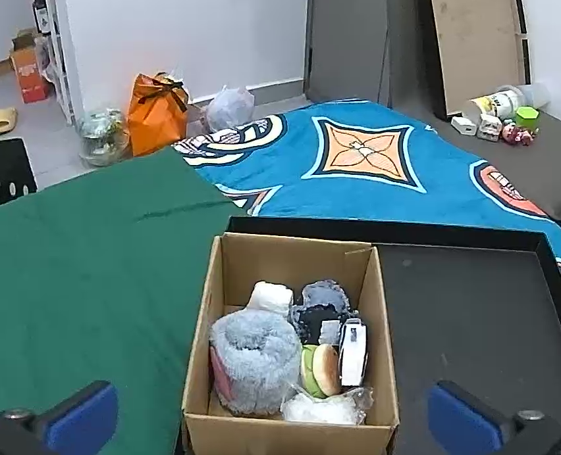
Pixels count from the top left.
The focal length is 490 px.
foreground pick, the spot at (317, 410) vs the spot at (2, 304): The spot at (317, 410).
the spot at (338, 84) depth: 1.843 metres.
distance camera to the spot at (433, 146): 0.803 metres.
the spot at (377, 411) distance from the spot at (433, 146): 0.561 metres.
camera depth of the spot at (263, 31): 1.780 metres.
